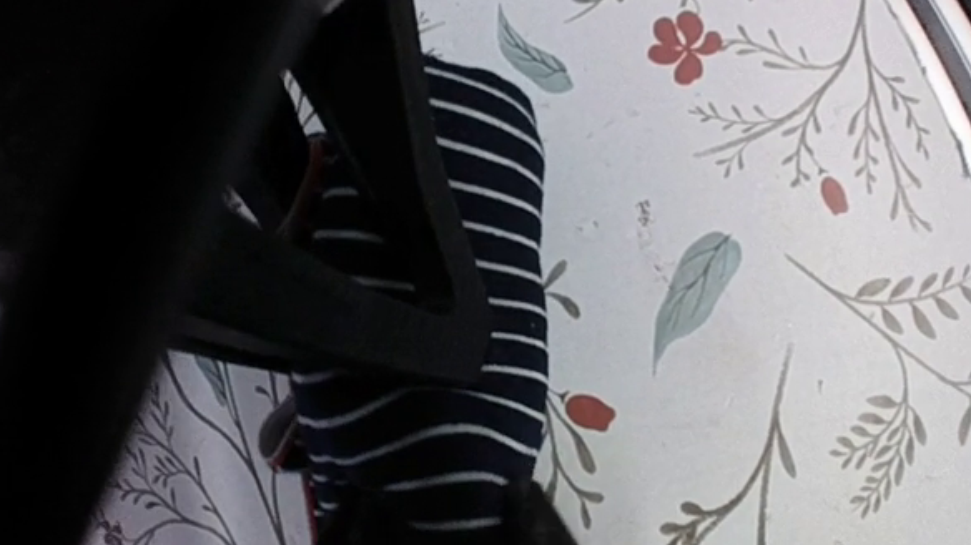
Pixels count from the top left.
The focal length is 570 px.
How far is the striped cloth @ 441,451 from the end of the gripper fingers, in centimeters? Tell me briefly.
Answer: It's 2.4 cm.
